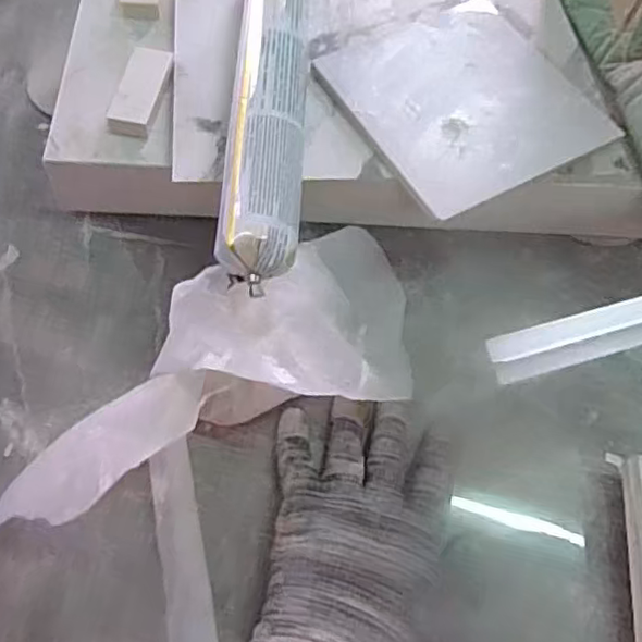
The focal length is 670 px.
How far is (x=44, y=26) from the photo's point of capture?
1.802ft

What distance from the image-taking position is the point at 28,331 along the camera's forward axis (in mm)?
438

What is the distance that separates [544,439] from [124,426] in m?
0.261

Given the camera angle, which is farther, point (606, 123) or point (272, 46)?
point (606, 123)

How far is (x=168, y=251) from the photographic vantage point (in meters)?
0.475

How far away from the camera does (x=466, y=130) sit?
1.460ft

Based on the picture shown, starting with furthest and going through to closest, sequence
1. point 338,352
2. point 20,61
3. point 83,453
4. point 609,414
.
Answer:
point 20,61 → point 609,414 → point 338,352 → point 83,453

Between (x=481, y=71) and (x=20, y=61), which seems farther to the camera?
(x=20, y=61)

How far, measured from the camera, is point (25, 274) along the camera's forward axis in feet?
1.488

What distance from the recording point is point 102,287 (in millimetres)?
457

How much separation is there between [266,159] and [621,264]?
28.9 cm

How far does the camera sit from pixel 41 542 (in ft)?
1.281

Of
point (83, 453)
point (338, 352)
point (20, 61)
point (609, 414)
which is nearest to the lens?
point (83, 453)

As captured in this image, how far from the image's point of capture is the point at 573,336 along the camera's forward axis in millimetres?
314

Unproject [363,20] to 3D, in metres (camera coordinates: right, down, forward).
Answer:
(0.032, -0.228, 0.491)

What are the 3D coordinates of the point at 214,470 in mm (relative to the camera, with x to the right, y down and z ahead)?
(-67, 89, 421)

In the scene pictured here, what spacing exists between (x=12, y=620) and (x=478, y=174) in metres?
0.378

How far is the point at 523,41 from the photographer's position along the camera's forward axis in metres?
0.484

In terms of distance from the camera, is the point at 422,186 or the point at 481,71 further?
the point at 481,71

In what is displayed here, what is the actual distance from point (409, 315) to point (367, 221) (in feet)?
0.273

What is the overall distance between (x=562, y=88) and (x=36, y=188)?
388mm

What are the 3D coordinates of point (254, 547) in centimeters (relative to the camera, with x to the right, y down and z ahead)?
(-4.2, 13.0, 41.1)

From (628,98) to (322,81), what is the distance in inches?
8.09
